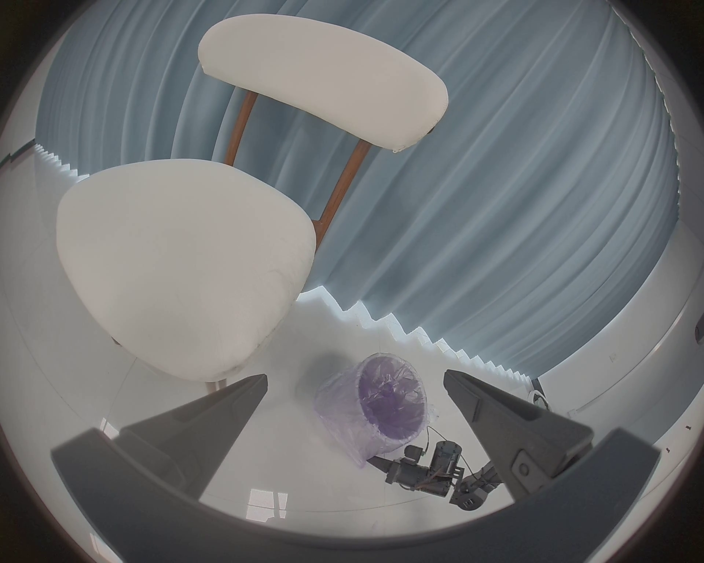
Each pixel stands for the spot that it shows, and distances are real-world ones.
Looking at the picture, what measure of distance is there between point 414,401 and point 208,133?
1008 millimetres

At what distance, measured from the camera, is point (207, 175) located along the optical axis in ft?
0.860

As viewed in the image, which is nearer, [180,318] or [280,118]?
[180,318]

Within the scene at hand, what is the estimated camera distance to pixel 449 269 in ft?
2.440

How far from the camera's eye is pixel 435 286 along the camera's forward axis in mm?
798

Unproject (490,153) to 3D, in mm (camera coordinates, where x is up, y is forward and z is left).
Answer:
(411, 450, -442)

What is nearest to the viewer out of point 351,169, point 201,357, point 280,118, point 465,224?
point 201,357

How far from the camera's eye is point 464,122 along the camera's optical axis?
379mm

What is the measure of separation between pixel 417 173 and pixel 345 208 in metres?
0.243

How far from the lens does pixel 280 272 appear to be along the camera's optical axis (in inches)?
8.29

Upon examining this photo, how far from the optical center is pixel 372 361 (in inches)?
17.77

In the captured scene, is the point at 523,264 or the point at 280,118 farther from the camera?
the point at 523,264

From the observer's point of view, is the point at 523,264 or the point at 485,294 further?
the point at 485,294

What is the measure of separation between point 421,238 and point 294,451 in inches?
30.96

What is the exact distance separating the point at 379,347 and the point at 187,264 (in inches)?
31.47

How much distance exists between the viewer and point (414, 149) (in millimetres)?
485

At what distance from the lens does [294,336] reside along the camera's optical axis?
0.647 metres

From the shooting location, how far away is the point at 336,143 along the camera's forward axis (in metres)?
0.474

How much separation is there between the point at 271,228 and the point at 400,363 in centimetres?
45.7

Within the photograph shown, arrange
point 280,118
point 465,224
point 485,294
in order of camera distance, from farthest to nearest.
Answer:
point 485,294 → point 465,224 → point 280,118

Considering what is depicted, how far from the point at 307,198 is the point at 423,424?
0.738 m

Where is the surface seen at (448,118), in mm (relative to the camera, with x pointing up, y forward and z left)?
(465, 400, -275)

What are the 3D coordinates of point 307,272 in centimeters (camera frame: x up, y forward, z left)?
(1.3, 26.9, 6.4)
